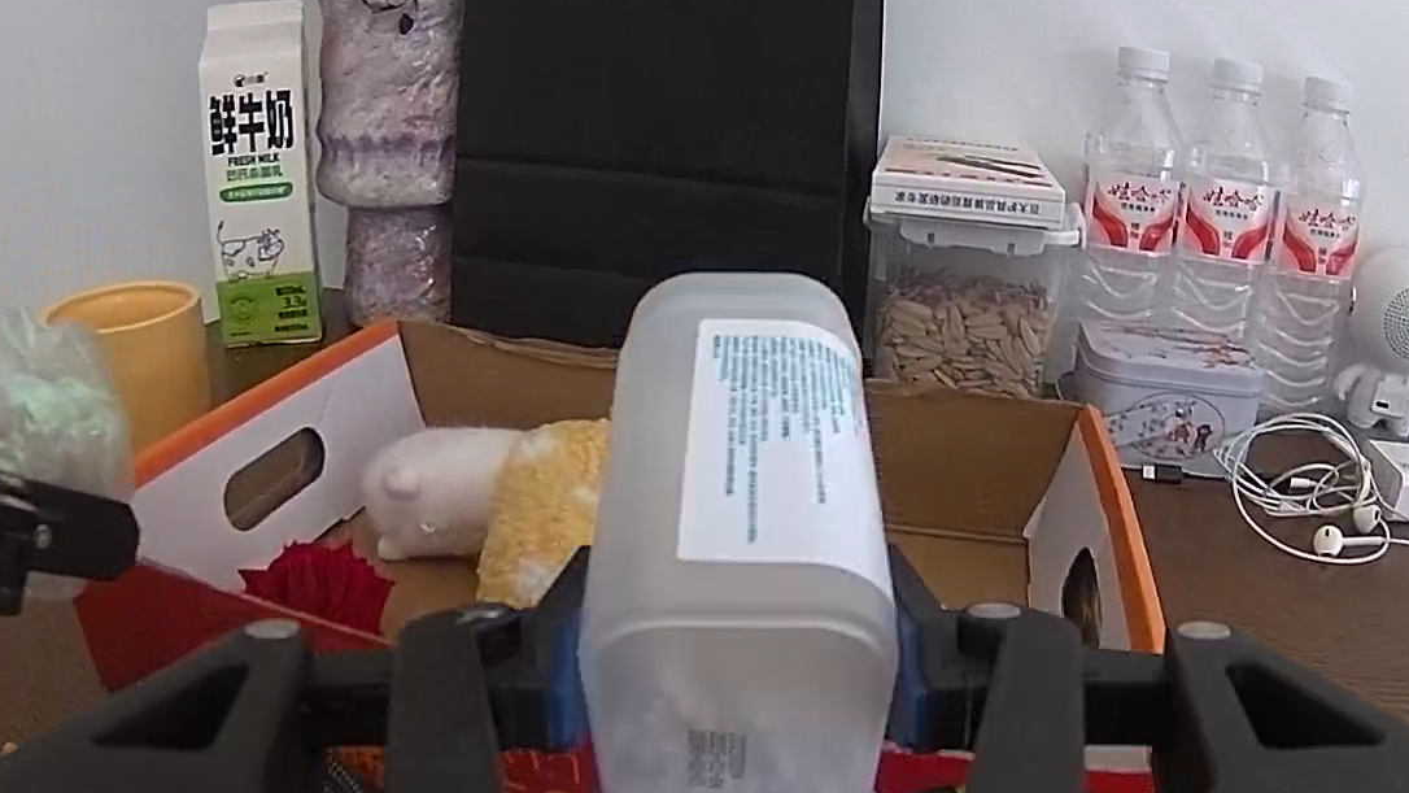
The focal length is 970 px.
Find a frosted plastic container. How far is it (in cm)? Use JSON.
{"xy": [740, 595], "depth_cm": 9.7}
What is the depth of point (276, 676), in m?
0.079
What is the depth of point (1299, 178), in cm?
51.5
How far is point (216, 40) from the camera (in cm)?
55.5
